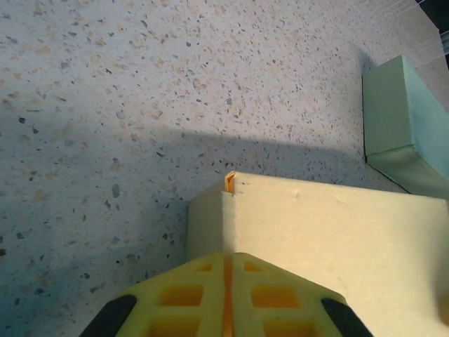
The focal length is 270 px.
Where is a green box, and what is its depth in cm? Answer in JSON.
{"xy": [405, 122], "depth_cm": 23.8}
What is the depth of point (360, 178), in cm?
24.6
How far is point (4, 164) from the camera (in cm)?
9.2
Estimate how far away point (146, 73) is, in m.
0.133
